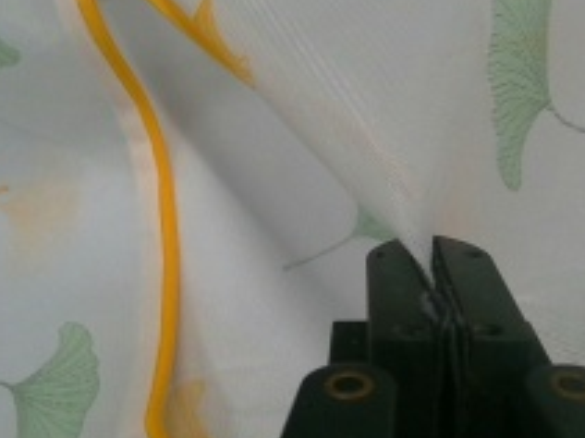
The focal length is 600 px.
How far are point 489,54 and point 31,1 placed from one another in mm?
170

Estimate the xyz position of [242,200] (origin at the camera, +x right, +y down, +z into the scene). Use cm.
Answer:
(-1.8, -0.7, 24.0)

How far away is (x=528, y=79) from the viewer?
0.23 metres

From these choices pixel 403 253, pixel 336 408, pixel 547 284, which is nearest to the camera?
pixel 336 408

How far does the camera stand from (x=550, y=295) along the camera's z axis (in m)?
0.20

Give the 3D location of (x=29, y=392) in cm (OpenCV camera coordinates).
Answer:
(-9.5, 6.3, 22.9)

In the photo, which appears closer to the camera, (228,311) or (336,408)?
(336,408)

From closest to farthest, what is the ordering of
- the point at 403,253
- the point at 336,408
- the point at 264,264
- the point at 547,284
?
1. the point at 336,408
2. the point at 403,253
3. the point at 547,284
4. the point at 264,264

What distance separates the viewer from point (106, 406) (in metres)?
0.22

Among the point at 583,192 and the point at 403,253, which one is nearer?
the point at 403,253

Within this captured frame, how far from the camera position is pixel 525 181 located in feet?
0.70

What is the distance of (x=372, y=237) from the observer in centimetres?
22.2

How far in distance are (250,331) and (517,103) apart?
5.21 inches

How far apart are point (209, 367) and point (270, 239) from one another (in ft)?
0.17

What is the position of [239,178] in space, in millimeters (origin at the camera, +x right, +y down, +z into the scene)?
(-20, -16, 245)

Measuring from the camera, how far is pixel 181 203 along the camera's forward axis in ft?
0.81

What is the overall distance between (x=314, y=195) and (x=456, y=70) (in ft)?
0.24

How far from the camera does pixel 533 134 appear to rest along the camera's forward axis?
22.0 centimetres

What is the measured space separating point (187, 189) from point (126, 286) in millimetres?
44

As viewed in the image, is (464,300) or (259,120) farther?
(259,120)

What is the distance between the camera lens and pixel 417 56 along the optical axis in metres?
0.23

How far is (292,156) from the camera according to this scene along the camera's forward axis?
243 millimetres
